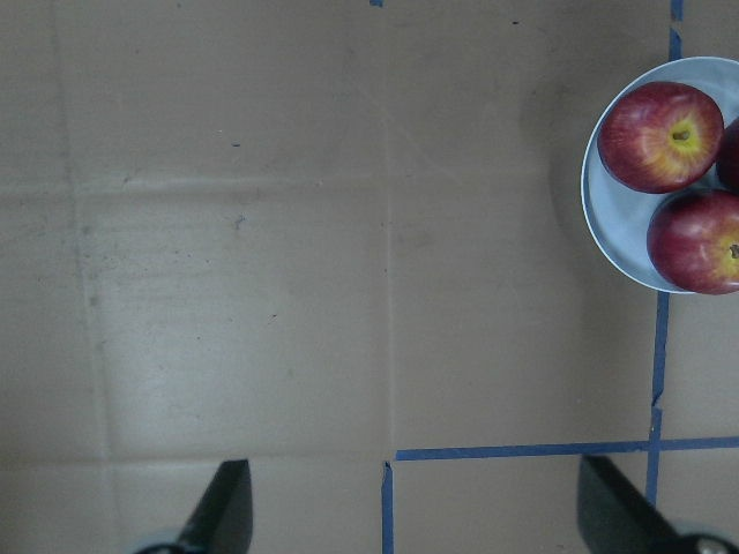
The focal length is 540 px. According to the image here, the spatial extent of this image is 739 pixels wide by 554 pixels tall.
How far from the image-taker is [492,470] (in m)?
0.48

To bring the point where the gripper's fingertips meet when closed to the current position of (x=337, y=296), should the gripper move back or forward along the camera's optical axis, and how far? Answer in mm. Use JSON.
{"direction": "forward", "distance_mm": 292}

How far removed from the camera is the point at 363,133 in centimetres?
43.2

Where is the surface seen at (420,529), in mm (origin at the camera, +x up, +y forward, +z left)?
(-229, 489, -46)

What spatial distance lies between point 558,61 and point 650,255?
0.17 metres

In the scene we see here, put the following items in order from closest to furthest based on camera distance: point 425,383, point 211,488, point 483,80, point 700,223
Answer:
point 211,488 → point 700,223 → point 483,80 → point 425,383

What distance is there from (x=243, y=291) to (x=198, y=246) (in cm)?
5.2

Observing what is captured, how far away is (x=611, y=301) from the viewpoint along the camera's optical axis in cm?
46.0

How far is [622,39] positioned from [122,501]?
576mm

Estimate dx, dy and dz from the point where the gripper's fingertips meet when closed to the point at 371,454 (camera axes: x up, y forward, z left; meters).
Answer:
(-0.098, 0.316, 0.012)

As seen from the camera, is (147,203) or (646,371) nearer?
(147,203)

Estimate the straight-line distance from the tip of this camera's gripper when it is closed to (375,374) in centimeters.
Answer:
30.5

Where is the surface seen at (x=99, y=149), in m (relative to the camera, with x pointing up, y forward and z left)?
(0.104, 0.428, 0.217)

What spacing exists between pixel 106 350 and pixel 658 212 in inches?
18.51

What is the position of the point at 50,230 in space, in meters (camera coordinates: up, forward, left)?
(0.040, 0.437, 0.262)

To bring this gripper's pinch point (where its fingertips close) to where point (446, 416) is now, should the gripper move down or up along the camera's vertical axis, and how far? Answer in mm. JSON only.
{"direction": "down", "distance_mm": 63}

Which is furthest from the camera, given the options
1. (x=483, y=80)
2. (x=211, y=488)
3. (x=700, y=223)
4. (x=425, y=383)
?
(x=425, y=383)

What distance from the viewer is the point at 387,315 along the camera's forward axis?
0.46 metres

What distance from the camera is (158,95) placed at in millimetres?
422

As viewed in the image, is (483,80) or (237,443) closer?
(483,80)

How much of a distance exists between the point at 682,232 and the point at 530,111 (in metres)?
0.15

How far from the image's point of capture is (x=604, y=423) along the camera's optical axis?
1.567 feet

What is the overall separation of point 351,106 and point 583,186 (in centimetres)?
19.5

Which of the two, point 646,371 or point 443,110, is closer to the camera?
point 443,110

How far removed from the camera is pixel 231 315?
0.45 meters

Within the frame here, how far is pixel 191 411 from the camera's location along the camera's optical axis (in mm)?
464

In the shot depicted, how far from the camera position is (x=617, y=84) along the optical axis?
43.1 centimetres
